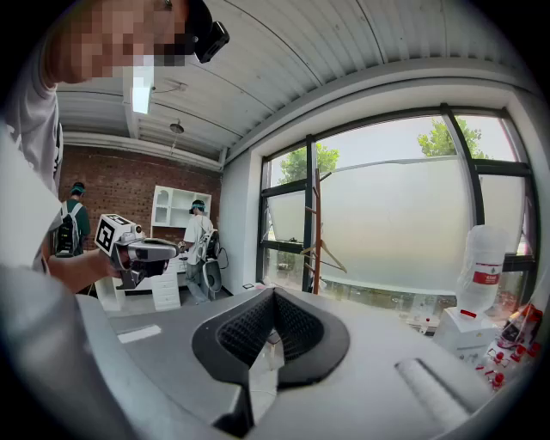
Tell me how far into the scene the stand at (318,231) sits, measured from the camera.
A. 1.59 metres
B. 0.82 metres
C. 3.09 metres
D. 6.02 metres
B

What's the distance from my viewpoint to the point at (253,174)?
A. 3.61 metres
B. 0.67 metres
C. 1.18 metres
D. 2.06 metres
D

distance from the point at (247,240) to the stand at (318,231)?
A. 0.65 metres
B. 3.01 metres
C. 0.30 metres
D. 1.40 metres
D

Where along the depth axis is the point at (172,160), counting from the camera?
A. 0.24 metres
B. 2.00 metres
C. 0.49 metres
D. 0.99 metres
B

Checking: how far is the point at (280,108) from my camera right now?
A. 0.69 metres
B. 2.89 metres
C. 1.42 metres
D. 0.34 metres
C

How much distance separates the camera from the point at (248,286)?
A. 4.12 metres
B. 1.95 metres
B

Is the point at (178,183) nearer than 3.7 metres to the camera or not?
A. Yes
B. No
A

